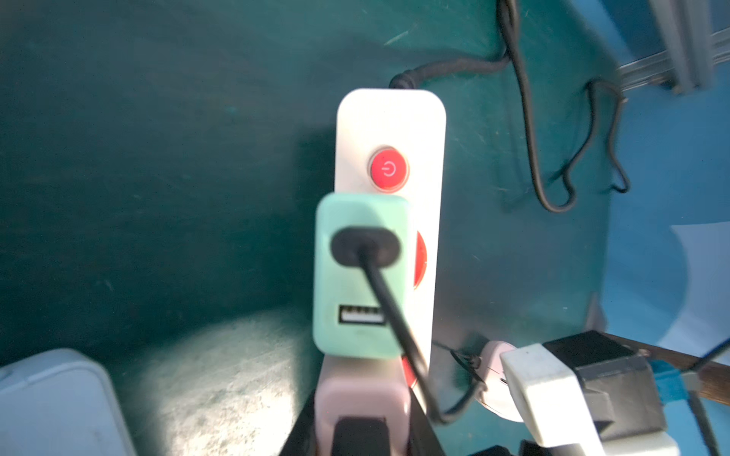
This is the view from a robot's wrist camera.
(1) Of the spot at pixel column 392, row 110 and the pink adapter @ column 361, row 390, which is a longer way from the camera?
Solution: the spot at pixel column 392, row 110
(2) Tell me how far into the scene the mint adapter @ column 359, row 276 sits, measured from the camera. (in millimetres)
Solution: approx. 70 millimetres
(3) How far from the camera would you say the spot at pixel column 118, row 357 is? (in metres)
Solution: approx. 0.092 metres
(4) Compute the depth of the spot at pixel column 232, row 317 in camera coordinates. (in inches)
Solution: approx. 4.4 inches
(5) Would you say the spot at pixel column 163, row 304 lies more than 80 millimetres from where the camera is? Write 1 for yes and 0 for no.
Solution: 1
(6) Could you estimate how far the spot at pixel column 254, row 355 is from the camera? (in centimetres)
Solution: approx. 11.9 centimetres
